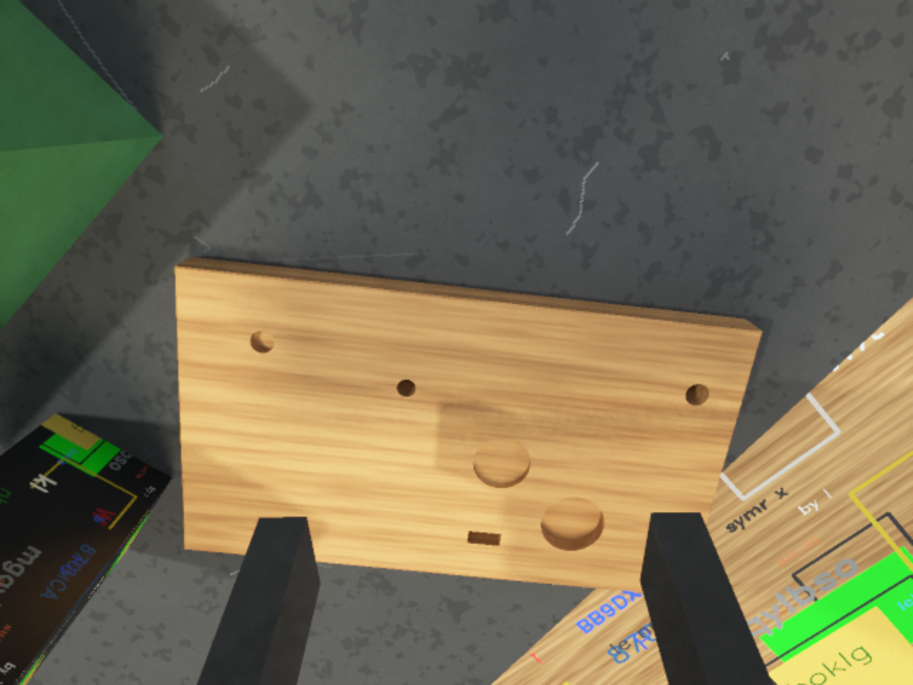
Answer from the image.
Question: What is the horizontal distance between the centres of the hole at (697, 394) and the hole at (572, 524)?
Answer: ~5.9 centimeters

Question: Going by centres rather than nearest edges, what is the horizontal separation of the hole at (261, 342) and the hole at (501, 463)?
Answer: ~8.3 centimeters

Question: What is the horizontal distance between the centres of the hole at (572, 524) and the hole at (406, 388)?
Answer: ~7.3 centimeters

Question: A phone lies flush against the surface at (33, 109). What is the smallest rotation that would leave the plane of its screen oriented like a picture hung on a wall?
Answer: ~0°

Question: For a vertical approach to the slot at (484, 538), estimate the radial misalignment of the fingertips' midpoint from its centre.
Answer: ~4.3 centimeters

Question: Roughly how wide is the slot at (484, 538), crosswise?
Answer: ~0.5 centimeters

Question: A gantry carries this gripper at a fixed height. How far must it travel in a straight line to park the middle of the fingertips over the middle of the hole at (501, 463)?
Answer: ~1.7 centimeters

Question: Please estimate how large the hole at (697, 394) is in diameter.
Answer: ~0.7 centimeters

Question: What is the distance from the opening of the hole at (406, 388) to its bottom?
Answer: ~1.1 centimeters

